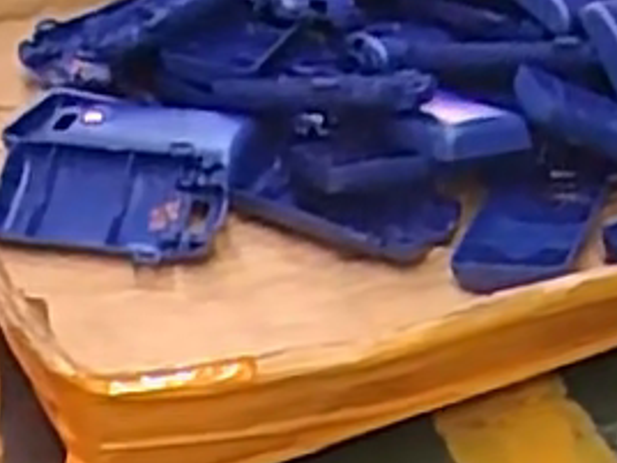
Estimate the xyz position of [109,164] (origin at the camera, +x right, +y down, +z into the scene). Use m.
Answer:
(-0.078, -0.026, 0.549)

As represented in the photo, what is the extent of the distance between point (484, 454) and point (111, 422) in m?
0.120

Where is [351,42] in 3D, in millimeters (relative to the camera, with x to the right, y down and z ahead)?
(19, -84, 616)

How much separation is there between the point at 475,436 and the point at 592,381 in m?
0.048

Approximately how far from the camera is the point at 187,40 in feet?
1.980

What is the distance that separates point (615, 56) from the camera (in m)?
0.547

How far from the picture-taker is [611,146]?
1.721 ft

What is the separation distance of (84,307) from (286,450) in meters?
0.113

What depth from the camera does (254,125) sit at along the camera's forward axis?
0.557 m

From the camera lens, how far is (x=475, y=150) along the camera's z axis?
1.688ft

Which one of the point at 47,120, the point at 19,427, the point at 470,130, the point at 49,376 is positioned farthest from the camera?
the point at 47,120

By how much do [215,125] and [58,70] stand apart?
10.5cm

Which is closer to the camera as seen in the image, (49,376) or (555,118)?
(49,376)

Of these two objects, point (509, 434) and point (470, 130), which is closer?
point (509, 434)

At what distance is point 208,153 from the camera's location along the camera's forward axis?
53.5 centimetres

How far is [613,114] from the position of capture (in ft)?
1.729

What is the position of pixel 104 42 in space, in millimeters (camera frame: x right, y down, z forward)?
(-89, -82, 606)

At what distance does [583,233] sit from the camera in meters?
0.515

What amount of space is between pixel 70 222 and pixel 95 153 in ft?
0.110

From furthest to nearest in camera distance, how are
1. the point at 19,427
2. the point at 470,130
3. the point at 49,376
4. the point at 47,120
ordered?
the point at 47,120
the point at 470,130
the point at 19,427
the point at 49,376

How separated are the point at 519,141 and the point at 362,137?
6.6 centimetres

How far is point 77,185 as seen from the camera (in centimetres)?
54.7

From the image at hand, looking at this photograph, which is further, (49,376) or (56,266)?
(56,266)
